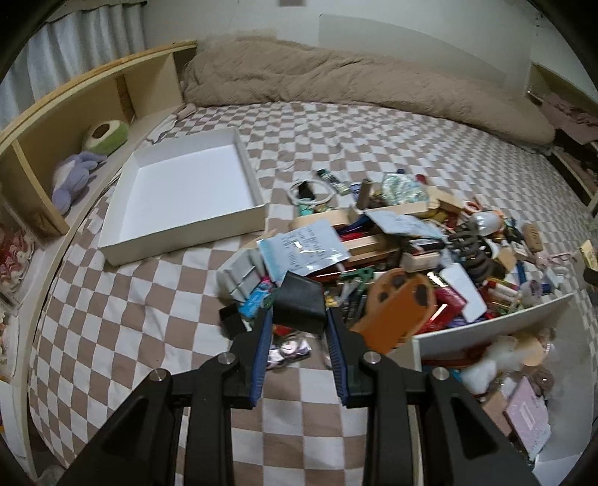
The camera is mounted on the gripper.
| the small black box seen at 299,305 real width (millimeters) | 29 |
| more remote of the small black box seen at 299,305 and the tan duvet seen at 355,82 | tan duvet |
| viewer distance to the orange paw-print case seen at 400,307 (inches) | 9.2 |
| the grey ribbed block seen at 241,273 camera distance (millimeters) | 265 |
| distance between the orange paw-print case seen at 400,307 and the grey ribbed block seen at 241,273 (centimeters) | 18.7 |
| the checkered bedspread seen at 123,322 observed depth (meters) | 0.232 |
